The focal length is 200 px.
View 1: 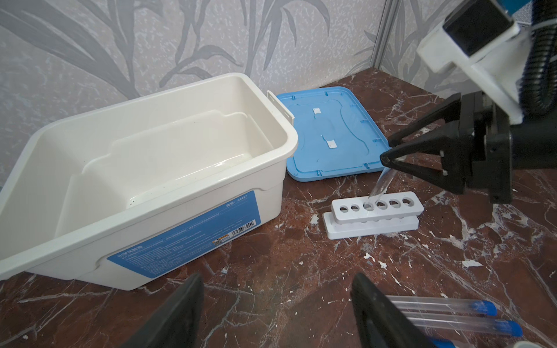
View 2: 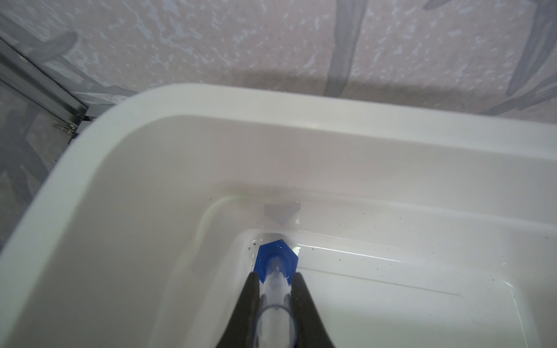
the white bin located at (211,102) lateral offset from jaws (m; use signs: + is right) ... -0.02
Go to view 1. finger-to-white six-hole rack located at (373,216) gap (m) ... 0.26
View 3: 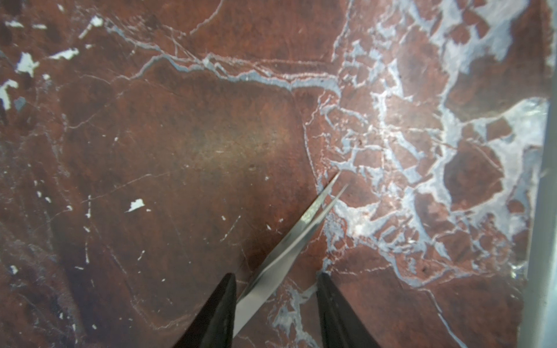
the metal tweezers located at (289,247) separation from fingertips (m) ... 0.02
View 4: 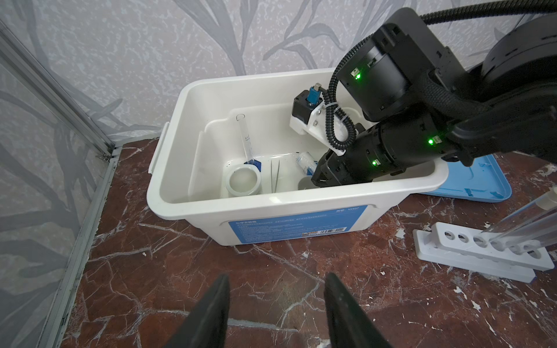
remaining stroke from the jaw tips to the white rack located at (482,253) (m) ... 0.14
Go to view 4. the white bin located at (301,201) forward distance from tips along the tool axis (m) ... 0.10
